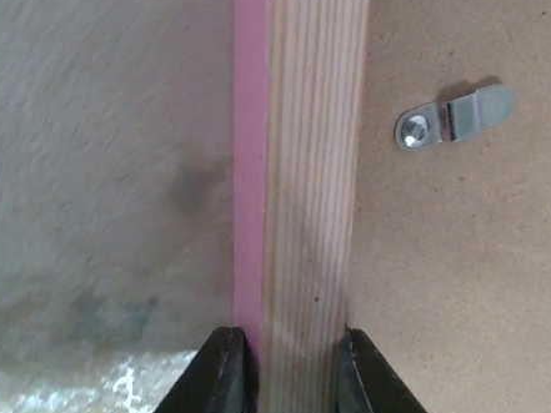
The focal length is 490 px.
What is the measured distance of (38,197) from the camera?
8.1cm

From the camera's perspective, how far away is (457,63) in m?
0.097

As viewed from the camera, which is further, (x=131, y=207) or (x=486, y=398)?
(x=486, y=398)

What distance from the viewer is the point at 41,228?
8.3 centimetres

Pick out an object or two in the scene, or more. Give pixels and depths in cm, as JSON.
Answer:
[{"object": "brown backing board", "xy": [507, 320], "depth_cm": 12.2}, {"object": "small metal retaining clip", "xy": [451, 117], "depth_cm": 9.8}]

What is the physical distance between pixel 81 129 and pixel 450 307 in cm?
8.9

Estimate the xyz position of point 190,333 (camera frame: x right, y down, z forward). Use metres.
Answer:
(-0.017, 0.026, 0.100)

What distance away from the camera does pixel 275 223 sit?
74 mm

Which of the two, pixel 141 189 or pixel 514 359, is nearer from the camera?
pixel 141 189

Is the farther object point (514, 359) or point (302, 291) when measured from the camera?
point (514, 359)

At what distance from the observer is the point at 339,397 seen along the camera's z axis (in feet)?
0.284

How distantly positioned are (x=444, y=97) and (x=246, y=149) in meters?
0.046

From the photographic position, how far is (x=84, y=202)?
3.31 inches

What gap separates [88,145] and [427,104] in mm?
65

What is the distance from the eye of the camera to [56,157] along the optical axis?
0.263ft

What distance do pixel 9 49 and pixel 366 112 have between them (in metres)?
0.062

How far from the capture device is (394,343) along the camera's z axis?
0.370 ft

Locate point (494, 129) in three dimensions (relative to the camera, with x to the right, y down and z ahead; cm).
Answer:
(4.7, -1.7, 10.4)
